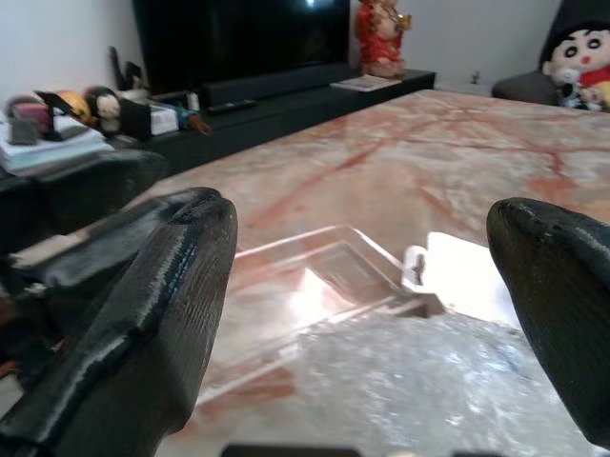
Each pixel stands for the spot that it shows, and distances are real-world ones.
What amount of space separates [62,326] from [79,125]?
3.529 ft

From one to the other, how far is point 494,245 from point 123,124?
118.9cm

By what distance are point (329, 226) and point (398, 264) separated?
0.313 feet

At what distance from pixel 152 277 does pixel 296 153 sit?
1.618 ft

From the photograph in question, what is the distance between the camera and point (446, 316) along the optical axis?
0.215 m

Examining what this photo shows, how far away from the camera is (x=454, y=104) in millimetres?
776

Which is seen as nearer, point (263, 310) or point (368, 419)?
point (368, 419)

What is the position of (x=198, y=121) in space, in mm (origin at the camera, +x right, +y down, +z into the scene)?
(-310, -298, 1116)

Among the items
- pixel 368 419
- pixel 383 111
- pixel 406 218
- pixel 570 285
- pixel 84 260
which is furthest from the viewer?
pixel 383 111

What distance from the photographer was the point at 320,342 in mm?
230

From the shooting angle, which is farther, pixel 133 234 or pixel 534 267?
pixel 133 234

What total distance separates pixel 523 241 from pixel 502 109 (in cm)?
75.9

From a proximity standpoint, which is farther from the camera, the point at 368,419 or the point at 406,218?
the point at 406,218

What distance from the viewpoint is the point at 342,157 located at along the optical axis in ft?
1.726

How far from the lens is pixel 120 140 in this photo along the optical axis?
1050 mm

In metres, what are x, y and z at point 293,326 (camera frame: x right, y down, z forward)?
(-0.008, 0.067, 0.253)

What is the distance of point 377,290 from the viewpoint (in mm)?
279

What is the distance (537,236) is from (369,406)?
5.65 inches

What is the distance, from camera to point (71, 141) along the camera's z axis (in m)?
0.927

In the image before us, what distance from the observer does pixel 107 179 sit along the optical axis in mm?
162

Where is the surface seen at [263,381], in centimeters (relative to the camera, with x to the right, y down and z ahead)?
(-2.3, 8.6, 21.1)

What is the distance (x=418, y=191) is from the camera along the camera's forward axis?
0.427 metres

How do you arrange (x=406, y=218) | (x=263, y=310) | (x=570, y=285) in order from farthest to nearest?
1. (x=406, y=218)
2. (x=263, y=310)
3. (x=570, y=285)
